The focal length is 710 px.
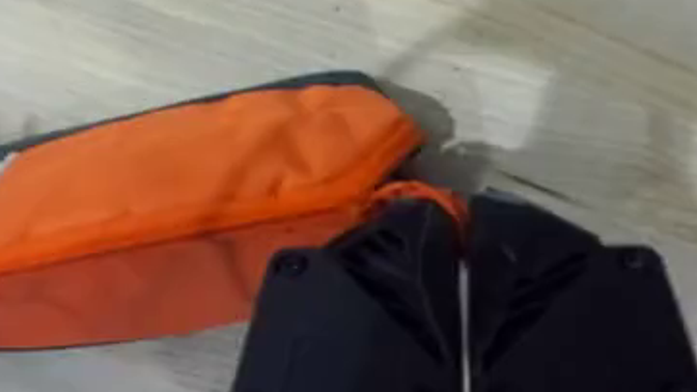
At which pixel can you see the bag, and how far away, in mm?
(126, 209), 233 mm

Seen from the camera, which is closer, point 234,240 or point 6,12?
point 234,240

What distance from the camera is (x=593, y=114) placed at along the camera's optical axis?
27.0cm

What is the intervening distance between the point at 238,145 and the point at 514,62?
0.115m

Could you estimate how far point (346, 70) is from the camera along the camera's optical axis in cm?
29.2

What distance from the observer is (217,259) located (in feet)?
0.763

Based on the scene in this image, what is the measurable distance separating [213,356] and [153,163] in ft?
0.383

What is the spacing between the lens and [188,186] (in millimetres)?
230

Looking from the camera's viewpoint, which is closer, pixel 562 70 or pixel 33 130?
pixel 562 70

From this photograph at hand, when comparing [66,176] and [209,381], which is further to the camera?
[209,381]

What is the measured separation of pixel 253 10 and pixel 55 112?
0.099 metres

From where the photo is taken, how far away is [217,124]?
241 mm

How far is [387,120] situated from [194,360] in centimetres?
15.6

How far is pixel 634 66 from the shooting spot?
26.4 centimetres

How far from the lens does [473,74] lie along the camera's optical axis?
0.280 metres

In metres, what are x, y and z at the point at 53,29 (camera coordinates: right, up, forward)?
(-0.124, 0.071, 0.320)

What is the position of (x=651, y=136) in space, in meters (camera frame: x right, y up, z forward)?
(0.120, 0.024, 0.266)

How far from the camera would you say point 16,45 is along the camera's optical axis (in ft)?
1.066
